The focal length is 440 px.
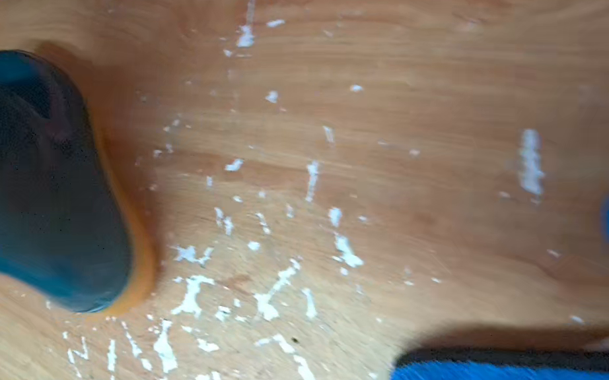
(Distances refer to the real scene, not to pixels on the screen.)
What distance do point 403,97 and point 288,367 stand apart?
150 mm

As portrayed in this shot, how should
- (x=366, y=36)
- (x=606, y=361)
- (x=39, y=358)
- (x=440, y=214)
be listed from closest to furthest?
(x=606, y=361)
(x=440, y=214)
(x=366, y=36)
(x=39, y=358)

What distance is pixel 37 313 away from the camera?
1.080 feet

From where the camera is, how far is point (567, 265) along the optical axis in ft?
0.695

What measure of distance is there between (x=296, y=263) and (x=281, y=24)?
0.456 feet

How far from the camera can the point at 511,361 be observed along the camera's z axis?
191mm

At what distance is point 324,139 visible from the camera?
0.267 metres

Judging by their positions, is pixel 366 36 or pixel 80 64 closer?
pixel 366 36

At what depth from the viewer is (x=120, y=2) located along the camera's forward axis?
1.162 ft

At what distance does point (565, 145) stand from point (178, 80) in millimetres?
231

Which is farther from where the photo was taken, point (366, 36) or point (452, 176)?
point (366, 36)

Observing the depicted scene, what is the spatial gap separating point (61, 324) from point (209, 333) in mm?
142

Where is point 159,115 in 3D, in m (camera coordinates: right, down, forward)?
(-0.105, -0.049, 0.318)

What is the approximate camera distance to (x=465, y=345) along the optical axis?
218 millimetres

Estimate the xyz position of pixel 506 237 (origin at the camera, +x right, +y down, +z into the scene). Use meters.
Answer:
(0.091, 0.023, 0.223)

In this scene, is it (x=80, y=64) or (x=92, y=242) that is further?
(x=80, y=64)

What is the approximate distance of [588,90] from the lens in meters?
0.226

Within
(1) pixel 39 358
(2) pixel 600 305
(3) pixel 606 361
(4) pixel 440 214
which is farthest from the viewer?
(1) pixel 39 358

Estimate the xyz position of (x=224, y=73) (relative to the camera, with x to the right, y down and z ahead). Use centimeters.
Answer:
(-5.5, -7.0, 30.3)

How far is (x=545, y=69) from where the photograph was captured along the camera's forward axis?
0.234m

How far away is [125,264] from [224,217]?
6.9 cm

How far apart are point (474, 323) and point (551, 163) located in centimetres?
7.5

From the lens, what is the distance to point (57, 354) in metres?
0.312
